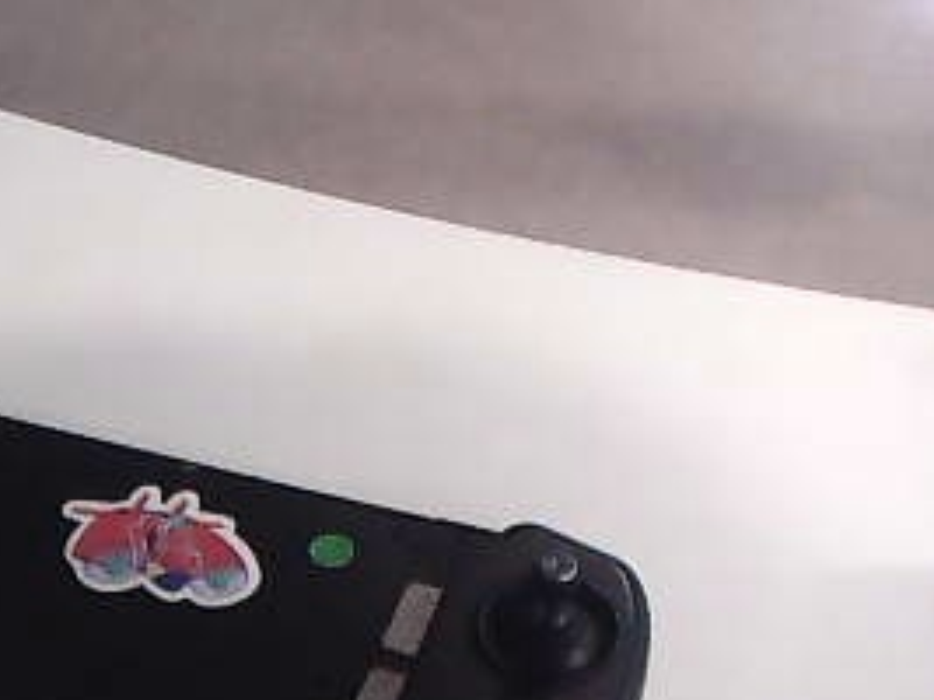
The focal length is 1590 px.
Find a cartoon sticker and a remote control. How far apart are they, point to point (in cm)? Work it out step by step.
Cartoon sticker: at (173, 551), depth ~ 36.1 cm
Remote control: at (400, 684), depth ~ 33.1 cm
Gap in the image plane ~ 5.8 cm
Depth gap = 36.1 - 33.1 = 3.0 cm
Straight-line distance = sqrt(gap in the image plane**2 + depth gap**2) = sqrt(5.8**2 + 3.0**2) = 6.5 cm
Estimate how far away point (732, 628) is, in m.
0.378
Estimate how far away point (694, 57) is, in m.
1.895
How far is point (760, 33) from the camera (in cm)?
193.2
